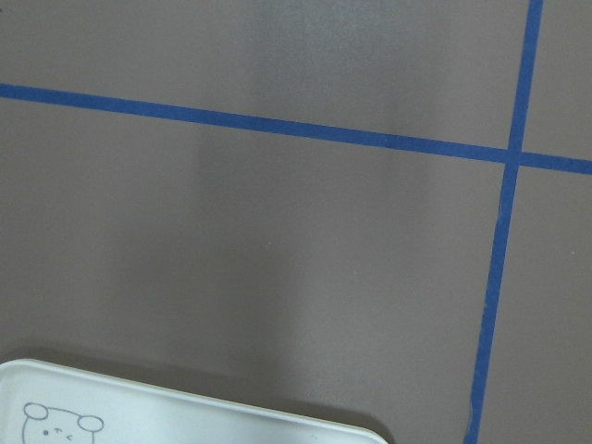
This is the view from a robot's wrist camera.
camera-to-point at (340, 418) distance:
31.7 cm
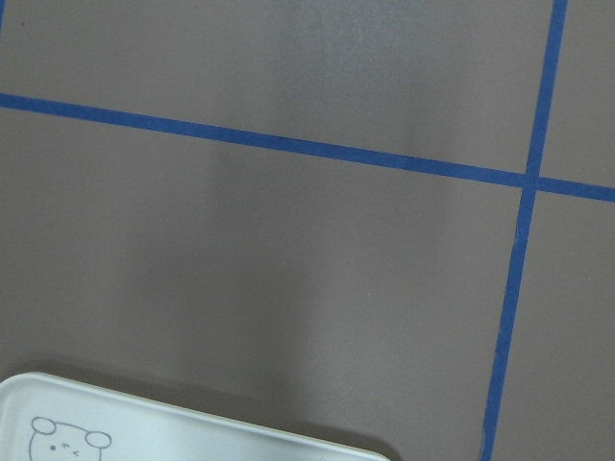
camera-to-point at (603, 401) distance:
32.1 cm
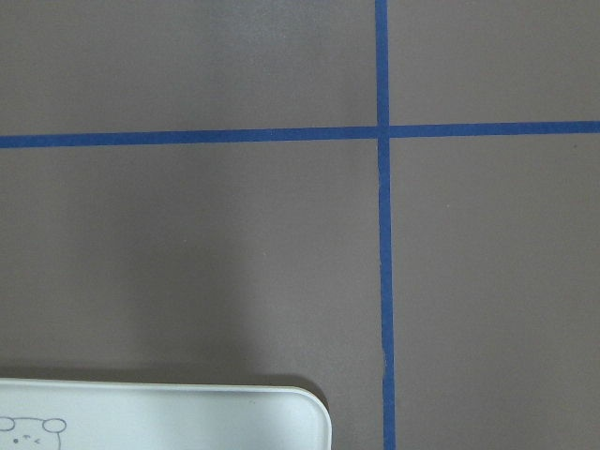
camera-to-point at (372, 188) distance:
36.0 cm
